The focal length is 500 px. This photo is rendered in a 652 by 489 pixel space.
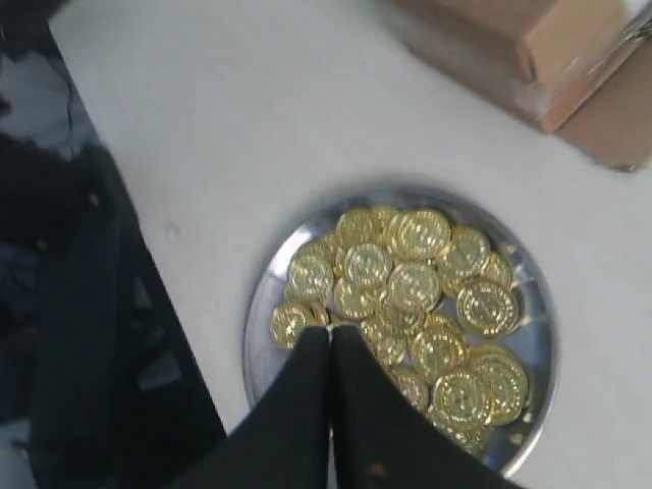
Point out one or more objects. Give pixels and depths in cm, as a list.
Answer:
- plate (261,336): 35.7 cm

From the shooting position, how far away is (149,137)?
497mm

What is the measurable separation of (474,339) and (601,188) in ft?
0.37

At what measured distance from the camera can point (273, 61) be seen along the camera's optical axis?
0.45m

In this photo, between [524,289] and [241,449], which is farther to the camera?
[524,289]

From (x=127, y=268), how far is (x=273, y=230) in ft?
0.54

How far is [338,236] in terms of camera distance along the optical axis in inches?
13.87

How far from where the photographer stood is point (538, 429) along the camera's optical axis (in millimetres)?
254

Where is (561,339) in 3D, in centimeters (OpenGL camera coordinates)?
(12.9, -6.2, -27.5)

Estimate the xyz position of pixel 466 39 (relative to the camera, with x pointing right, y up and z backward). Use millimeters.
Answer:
(77, 101, -274)

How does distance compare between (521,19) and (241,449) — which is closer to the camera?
(241,449)

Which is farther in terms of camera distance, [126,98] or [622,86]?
[126,98]

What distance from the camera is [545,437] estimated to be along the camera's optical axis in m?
0.27

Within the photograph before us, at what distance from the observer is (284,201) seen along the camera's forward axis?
394mm

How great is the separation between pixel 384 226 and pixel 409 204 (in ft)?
0.07

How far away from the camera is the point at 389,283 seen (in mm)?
325

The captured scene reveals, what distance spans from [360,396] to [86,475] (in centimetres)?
43.4

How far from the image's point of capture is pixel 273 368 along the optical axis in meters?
0.35
